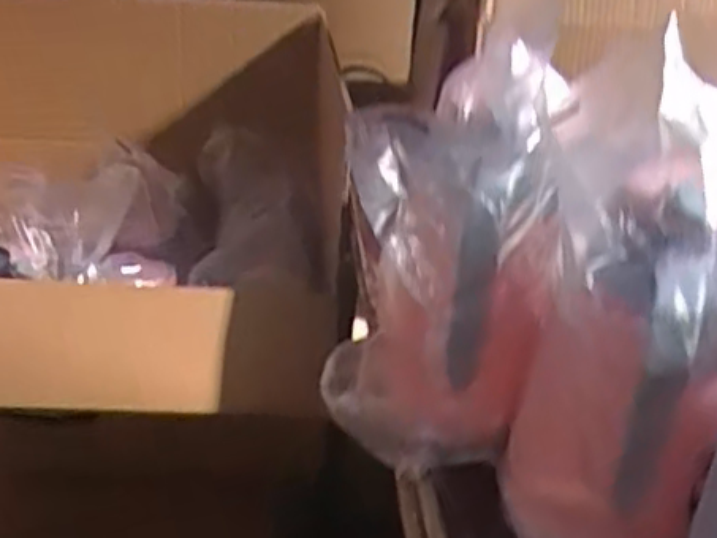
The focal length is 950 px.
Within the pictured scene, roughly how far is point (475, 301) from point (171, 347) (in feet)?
2.20

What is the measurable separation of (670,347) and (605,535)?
13.8 centimetres

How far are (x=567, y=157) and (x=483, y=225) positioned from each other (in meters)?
0.07

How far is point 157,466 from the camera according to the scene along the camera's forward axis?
1269 mm

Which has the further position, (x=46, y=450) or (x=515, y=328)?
(x=46, y=450)

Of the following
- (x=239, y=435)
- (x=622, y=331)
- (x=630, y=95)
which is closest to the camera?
(x=622, y=331)

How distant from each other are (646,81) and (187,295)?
0.70 meters

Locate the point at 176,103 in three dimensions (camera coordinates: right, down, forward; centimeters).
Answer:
(-37.4, -34.0, 196.8)

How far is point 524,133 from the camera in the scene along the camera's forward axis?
579 millimetres

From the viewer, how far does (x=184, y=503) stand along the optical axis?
129.7 cm

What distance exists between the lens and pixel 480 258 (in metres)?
0.57

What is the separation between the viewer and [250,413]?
118.1 cm

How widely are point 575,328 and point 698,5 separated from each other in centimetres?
61.6

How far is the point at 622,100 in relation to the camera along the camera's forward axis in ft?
1.80

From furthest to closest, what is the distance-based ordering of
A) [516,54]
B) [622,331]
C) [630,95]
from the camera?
1. [516,54]
2. [630,95]
3. [622,331]

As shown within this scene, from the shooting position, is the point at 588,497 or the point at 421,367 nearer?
the point at 588,497

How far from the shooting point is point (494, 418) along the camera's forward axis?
659mm

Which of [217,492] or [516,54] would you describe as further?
[217,492]

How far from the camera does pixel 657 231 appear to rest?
497 mm

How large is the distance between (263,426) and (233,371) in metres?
0.10

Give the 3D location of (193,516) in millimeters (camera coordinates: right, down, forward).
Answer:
(-225, 338, 1306)

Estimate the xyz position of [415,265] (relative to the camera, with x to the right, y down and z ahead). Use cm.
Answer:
(3.5, -0.2, 59.0)

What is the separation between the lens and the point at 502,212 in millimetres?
581
